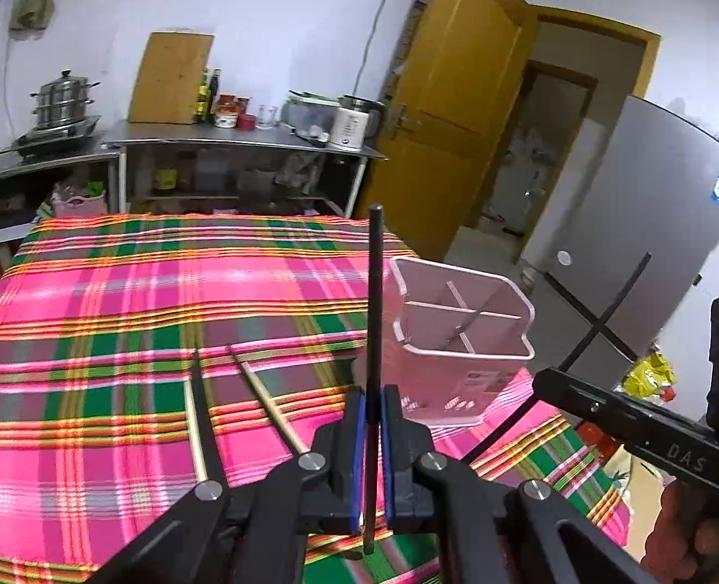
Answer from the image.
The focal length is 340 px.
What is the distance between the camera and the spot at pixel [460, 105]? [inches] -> approx. 60.4 in
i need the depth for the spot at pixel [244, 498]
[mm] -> approx. 63 mm
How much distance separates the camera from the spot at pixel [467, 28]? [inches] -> approx. 48.4 in
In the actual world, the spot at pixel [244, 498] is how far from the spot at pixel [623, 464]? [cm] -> approx. 114.1 cm
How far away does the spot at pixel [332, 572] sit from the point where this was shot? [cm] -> approx. 18.3 cm
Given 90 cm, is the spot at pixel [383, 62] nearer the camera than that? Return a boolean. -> false
